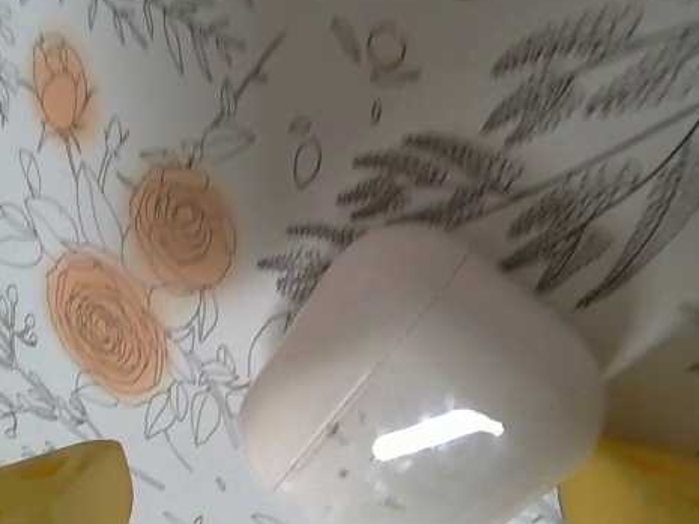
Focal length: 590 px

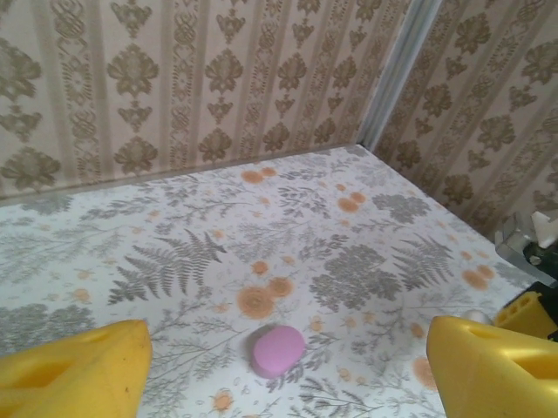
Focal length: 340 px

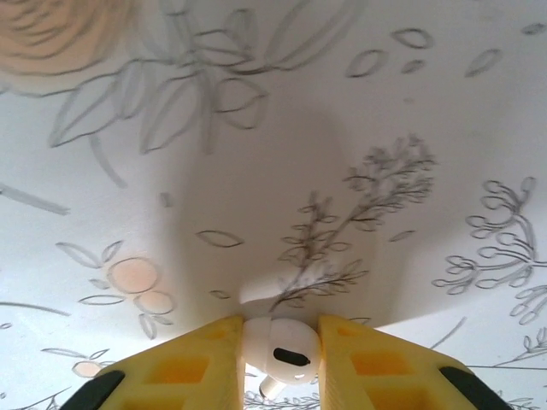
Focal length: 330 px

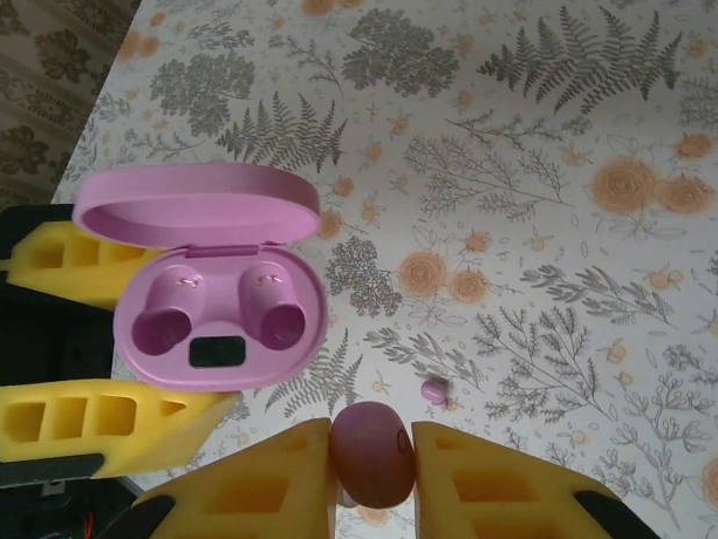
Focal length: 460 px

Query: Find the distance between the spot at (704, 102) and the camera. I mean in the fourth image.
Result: 34.1cm
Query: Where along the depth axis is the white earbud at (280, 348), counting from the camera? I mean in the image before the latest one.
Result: 8.2cm
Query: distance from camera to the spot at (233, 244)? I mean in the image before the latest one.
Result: 7.8cm
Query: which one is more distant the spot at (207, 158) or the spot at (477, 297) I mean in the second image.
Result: the spot at (207, 158)
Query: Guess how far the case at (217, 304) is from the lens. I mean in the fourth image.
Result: 12.7cm
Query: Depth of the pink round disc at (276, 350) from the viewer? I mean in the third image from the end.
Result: 34.6cm
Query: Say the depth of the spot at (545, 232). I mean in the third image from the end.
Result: 20.7cm
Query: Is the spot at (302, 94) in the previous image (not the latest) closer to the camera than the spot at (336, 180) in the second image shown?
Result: yes
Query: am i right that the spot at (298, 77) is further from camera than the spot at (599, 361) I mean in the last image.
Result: yes
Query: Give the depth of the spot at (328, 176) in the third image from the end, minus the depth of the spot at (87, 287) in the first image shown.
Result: 54.6cm
